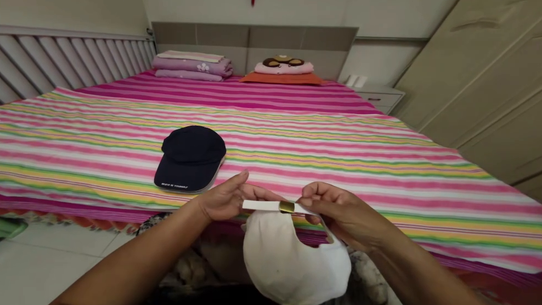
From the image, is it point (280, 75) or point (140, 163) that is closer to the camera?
point (140, 163)

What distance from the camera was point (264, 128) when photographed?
0.747 m

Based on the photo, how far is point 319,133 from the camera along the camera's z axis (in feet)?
2.599

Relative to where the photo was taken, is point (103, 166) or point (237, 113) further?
point (237, 113)

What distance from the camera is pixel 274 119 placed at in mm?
854

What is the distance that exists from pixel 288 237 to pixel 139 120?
0.827 metres

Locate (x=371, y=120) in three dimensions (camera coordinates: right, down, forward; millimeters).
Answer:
(496, -218, 985)

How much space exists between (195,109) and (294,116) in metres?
0.528

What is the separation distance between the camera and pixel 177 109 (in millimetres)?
833

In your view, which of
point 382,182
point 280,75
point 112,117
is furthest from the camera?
point 280,75

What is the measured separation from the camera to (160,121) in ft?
2.269

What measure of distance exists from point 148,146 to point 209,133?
0.913 ft

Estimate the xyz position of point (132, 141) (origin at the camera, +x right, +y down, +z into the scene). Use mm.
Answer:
(-499, -53, 546)

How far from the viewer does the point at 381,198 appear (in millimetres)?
508

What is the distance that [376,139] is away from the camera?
789mm

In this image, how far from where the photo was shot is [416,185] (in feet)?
1.893

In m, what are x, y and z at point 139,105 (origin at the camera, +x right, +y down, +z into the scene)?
(-0.709, -0.337, 0.822)

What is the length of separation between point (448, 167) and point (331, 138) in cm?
36.6

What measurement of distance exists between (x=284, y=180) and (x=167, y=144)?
35.3 cm

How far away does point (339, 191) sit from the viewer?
0.252 m

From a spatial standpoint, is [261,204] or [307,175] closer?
[261,204]

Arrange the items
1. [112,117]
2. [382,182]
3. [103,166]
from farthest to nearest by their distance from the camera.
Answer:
[112,117] > [382,182] > [103,166]

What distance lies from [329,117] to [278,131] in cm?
36.1
